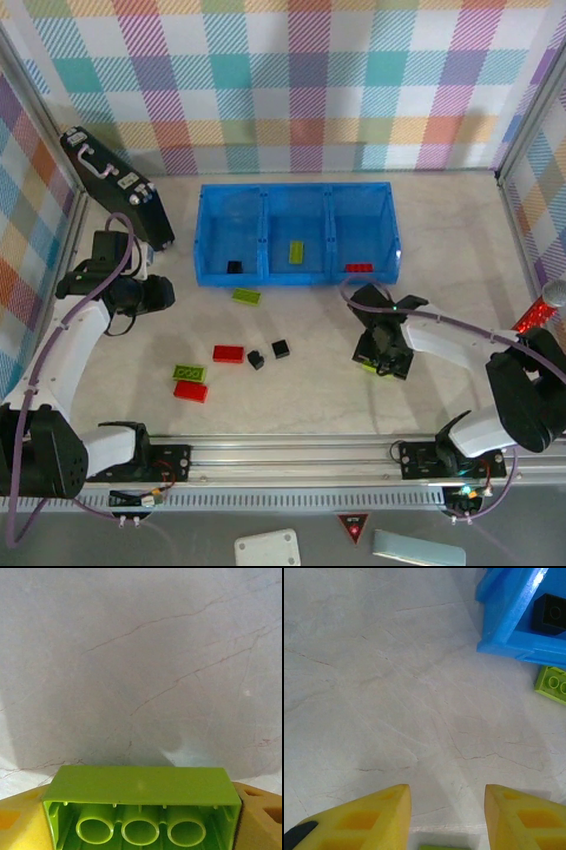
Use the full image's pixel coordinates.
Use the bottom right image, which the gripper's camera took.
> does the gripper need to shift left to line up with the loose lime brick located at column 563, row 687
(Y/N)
N
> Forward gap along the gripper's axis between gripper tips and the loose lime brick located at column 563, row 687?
17.3 cm
